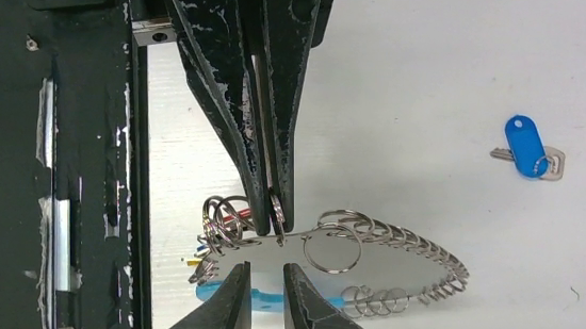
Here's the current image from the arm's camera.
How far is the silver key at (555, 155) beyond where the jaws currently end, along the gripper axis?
14.9cm
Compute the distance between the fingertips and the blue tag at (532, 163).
25.1cm
